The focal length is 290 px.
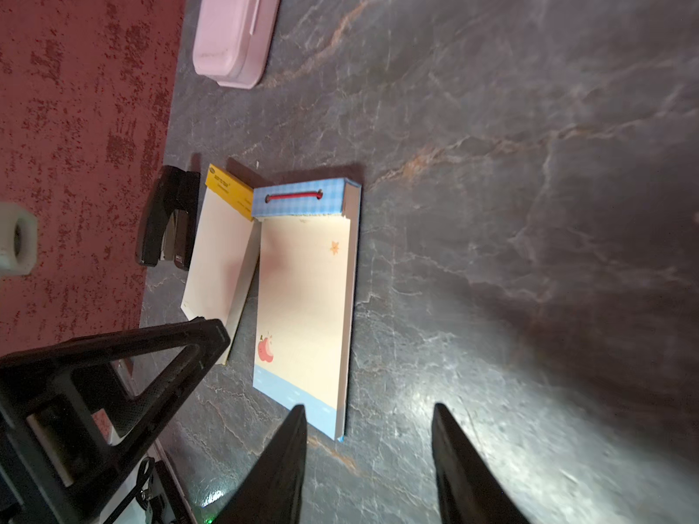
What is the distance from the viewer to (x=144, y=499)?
0.366 meters

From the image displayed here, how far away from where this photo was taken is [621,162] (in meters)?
0.101

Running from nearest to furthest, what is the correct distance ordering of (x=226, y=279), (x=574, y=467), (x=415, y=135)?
(x=574, y=467), (x=415, y=135), (x=226, y=279)

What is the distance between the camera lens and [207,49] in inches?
10.20

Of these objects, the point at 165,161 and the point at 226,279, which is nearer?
the point at 226,279

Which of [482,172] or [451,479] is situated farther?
[482,172]

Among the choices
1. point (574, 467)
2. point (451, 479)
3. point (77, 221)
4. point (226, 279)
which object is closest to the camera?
point (451, 479)

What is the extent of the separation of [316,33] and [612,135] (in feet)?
0.642

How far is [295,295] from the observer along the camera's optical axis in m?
0.204

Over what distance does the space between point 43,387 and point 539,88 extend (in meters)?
0.230

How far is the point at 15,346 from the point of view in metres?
0.415

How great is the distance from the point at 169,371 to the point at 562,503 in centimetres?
19.3

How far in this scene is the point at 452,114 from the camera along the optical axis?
143 mm

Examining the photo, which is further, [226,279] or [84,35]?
[84,35]

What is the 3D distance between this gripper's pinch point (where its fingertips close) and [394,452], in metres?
0.083

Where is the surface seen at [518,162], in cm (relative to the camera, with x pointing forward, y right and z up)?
(12.3, 7.3, 4.0)

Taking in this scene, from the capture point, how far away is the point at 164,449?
1.233 ft

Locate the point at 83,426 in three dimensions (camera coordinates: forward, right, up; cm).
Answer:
(12.4, -10.6, -6.1)

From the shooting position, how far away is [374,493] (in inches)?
6.66

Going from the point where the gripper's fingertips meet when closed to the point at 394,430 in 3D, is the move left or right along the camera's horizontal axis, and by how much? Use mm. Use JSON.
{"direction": "right", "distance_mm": 19}

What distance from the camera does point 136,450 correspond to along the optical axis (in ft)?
0.477

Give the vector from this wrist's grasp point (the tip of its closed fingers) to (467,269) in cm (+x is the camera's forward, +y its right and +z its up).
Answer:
(4.0, 5.0, 4.6)

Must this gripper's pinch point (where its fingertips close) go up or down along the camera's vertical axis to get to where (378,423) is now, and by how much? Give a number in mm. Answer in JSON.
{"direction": "down", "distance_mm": 37}

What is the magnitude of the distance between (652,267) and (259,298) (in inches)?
8.74

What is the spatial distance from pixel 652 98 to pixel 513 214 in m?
0.055

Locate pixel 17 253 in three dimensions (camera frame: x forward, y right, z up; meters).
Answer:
(0.159, -0.169, 0.004)

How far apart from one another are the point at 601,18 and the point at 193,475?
1.472 feet
